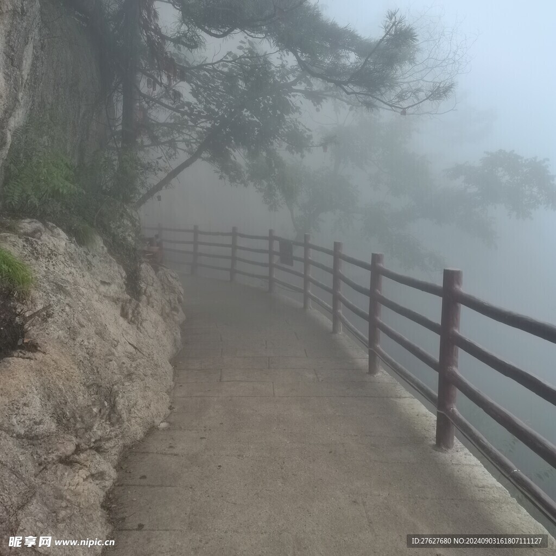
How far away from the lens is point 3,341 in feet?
8.04

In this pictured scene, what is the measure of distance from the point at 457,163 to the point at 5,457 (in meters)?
22.8

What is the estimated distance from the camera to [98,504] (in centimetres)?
238

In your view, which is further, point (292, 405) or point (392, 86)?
point (392, 86)

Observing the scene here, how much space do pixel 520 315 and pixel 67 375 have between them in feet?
8.19

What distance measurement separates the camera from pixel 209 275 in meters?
17.1

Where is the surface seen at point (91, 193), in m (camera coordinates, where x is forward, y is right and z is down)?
(5.07, -2.00, -0.91)

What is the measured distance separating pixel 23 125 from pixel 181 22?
152 inches

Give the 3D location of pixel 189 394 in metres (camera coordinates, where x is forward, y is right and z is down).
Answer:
(4.05, -0.76, 1.00)

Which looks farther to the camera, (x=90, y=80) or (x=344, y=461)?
(x=90, y=80)

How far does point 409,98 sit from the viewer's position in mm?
7484

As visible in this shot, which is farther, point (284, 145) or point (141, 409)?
point (284, 145)

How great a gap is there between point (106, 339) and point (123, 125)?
4446 mm

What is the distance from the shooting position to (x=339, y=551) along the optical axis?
216 cm

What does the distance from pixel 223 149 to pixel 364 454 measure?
21.3 feet

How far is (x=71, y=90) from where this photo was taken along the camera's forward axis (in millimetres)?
5273

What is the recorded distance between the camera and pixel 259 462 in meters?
2.92

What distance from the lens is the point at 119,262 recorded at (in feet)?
16.1

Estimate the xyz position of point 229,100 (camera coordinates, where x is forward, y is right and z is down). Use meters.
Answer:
(8.26, -0.85, -3.10)

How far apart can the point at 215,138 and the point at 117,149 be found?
82.6 inches

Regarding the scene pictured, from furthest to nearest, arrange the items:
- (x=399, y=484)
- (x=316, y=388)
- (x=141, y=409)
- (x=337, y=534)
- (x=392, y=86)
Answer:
(x=392, y=86)
(x=316, y=388)
(x=141, y=409)
(x=399, y=484)
(x=337, y=534)

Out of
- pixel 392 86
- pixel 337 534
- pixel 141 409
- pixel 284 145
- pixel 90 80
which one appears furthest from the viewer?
pixel 284 145

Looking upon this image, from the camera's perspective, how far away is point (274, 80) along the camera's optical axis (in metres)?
8.59
